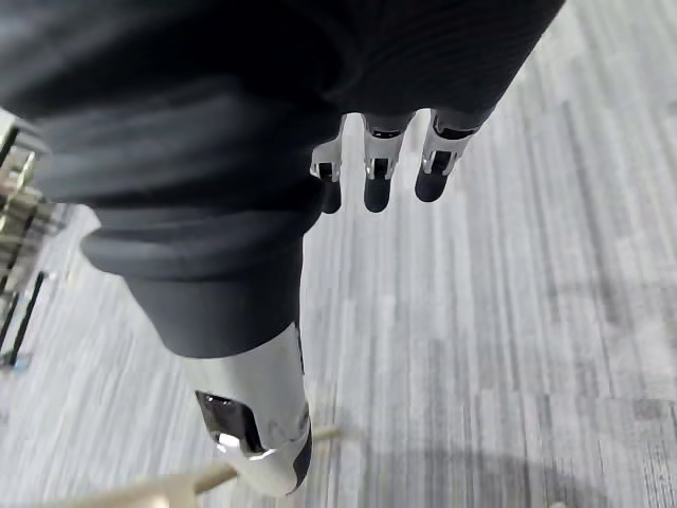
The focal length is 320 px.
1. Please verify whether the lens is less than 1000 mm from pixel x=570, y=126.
yes
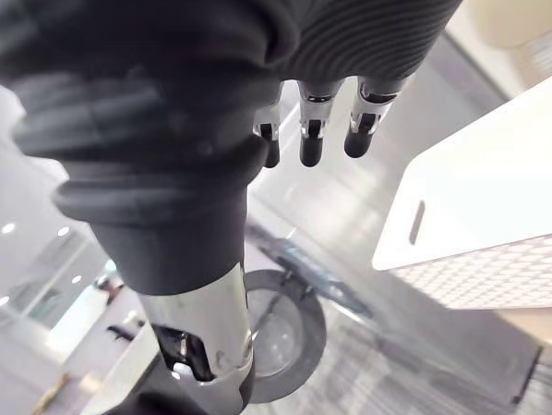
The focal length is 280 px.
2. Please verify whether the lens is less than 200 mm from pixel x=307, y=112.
yes
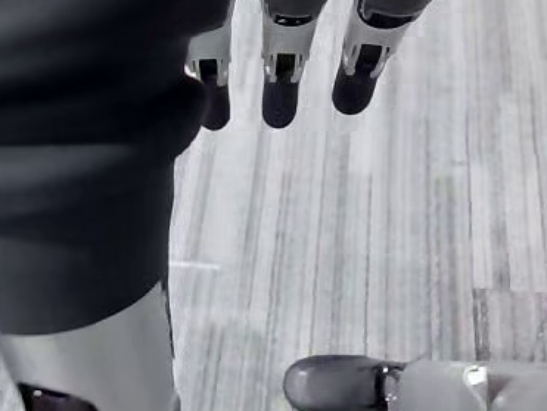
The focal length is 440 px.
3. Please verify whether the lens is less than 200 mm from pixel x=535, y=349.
no
